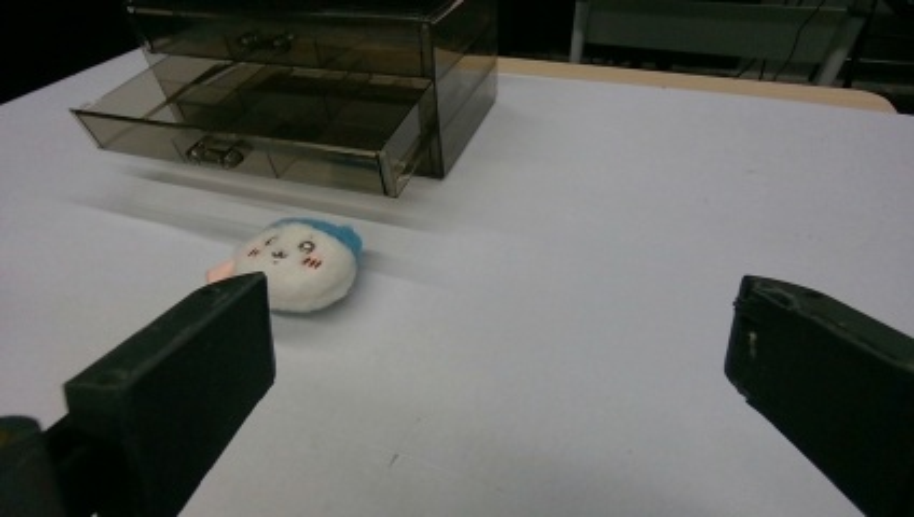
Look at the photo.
The maximum extent of the drawer at (328, 128) is roughly 23cm.
Looking at the drawer at (328, 128) and the small round plush toy at (302, 253), what sits nearer the lens is the small round plush toy.
Measured in 3D, the distance from the small round plush toy at (302, 253) to the drawer at (328, 128) is 12cm.
